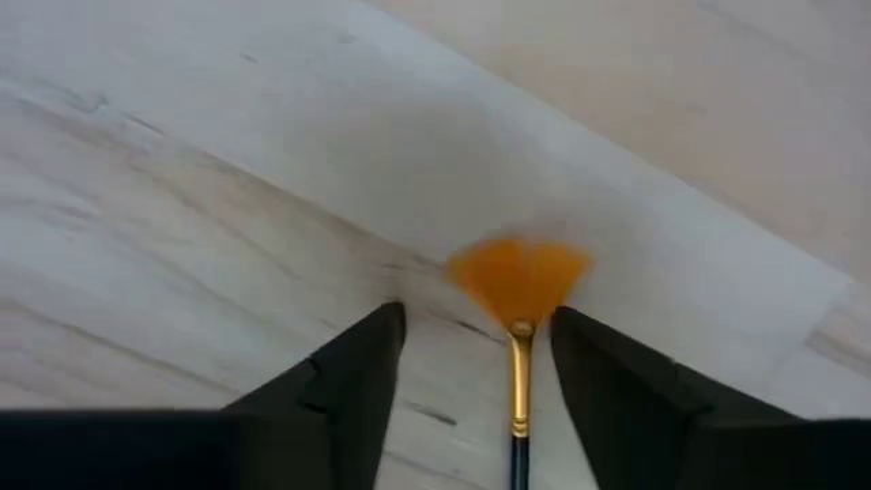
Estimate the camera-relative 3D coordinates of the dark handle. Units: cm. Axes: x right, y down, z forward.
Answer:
[2.1, 5.0, 11.4]
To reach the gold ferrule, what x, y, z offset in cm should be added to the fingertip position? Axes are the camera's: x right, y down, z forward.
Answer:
[1.0, 0.2, -0.2]
